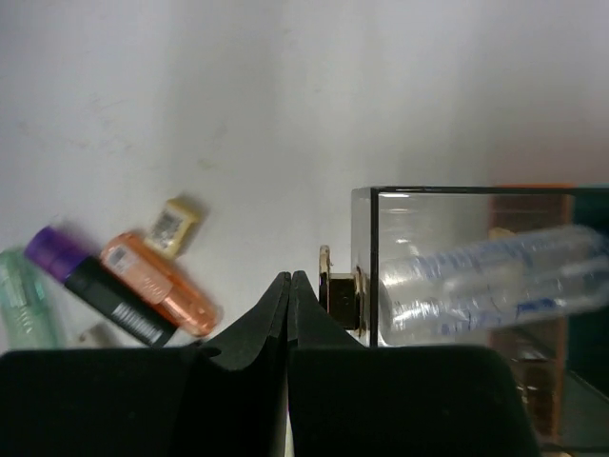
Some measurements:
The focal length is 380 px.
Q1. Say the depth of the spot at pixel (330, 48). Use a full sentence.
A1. The distance from the camera to the spot at pixel (330, 48) is 0.229 m.

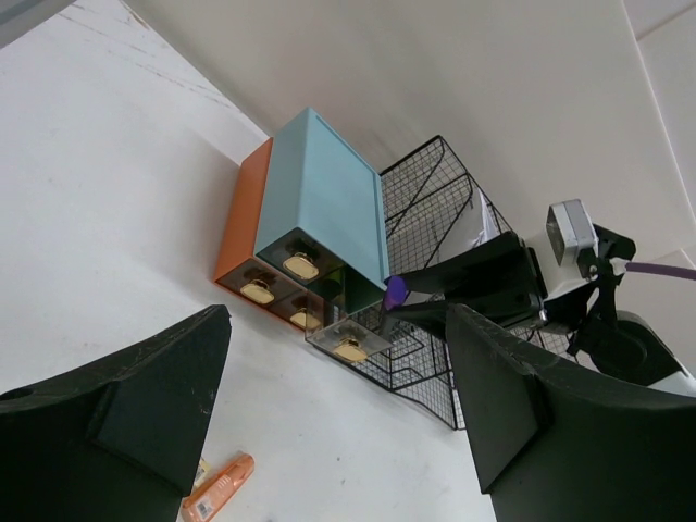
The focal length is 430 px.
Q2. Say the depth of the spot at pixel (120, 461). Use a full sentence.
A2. The distance from the camera to the spot at pixel (120, 461) is 0.080 m.

